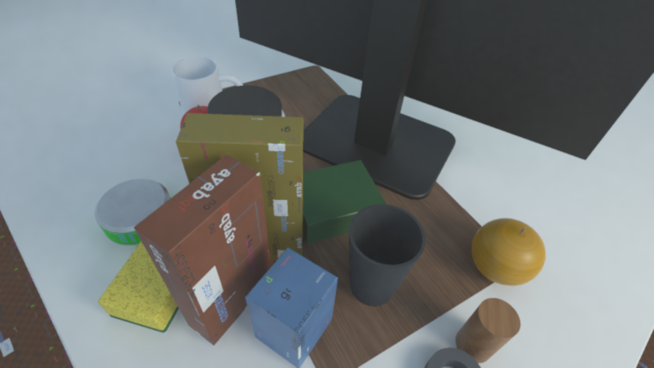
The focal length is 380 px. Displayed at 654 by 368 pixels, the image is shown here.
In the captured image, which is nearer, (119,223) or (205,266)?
(205,266)

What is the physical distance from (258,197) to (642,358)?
1.573m

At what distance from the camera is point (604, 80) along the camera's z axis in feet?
1.269

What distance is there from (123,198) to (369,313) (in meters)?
0.325

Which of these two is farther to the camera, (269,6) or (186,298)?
(269,6)

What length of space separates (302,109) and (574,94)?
39.8cm

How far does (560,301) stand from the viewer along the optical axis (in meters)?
0.436

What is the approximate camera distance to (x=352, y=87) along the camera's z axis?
2.334 feet

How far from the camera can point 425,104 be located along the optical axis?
2.253 ft

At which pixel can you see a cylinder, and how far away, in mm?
(488,329), 337 mm

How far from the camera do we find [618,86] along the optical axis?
15.11 inches

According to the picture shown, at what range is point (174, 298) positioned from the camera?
343 millimetres

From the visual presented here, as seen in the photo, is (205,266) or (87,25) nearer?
(205,266)

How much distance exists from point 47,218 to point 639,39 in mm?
683

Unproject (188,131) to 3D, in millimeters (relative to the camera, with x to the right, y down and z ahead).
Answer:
(-118, -45, 321)

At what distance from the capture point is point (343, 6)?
48.2cm

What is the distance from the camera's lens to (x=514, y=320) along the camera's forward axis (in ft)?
1.131

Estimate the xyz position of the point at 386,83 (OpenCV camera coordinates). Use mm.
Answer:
(78, -131, 491)

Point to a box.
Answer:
(336,199)
